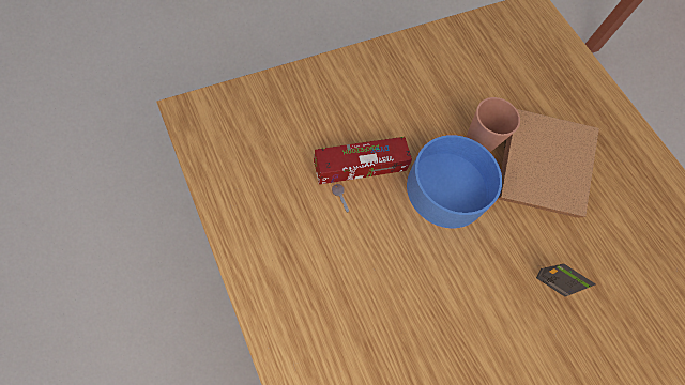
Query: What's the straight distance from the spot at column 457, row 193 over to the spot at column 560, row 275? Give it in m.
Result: 0.208
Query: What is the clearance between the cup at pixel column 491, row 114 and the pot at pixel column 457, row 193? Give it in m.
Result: 0.013
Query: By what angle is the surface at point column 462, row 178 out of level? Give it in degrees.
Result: 0
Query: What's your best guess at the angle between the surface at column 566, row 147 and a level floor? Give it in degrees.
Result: 17
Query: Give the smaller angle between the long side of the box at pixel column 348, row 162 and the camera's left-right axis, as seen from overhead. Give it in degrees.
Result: 13
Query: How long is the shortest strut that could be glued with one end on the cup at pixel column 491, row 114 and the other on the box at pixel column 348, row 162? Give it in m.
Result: 0.119
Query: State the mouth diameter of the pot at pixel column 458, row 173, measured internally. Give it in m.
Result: 0.138
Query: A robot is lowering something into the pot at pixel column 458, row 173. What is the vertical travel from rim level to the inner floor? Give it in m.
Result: 0.054
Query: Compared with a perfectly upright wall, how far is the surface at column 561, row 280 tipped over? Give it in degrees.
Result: 0
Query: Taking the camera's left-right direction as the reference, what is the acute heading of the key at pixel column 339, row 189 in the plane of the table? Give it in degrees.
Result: 58
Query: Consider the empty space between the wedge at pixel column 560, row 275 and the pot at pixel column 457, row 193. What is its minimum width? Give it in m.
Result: 0.130
